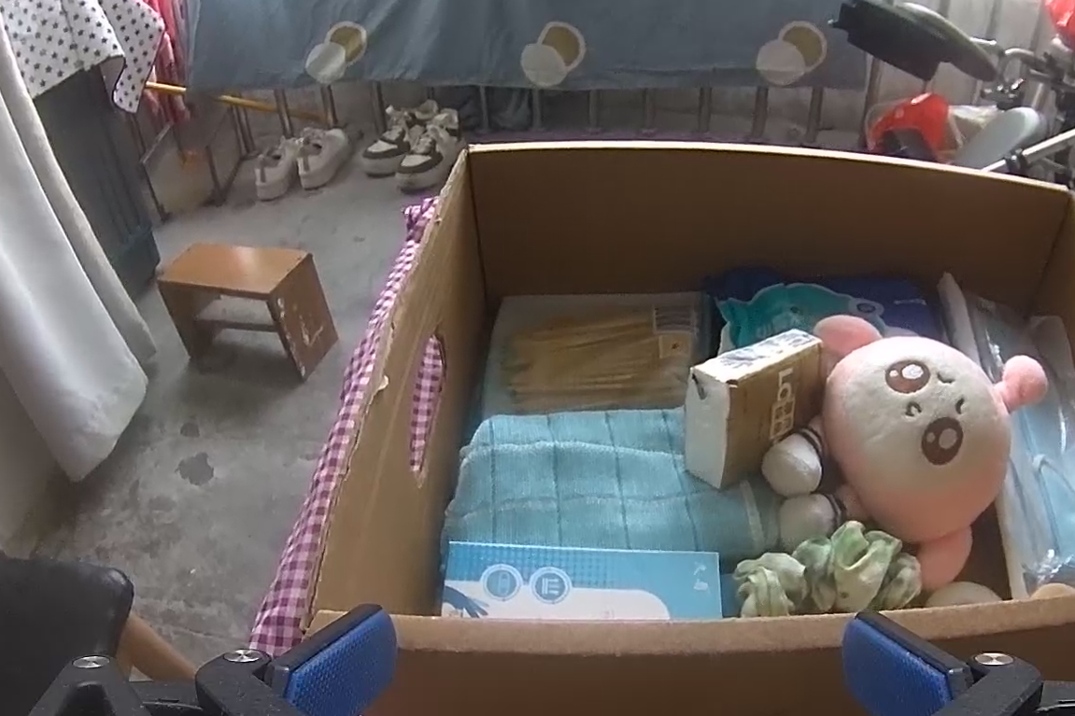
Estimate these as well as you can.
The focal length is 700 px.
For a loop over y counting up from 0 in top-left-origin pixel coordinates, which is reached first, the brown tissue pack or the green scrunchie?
The brown tissue pack.

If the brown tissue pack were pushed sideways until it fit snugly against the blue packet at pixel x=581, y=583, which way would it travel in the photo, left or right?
Left.

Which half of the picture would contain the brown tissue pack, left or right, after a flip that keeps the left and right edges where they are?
Right.

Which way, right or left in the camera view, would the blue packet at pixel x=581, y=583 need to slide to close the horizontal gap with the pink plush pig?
Right.

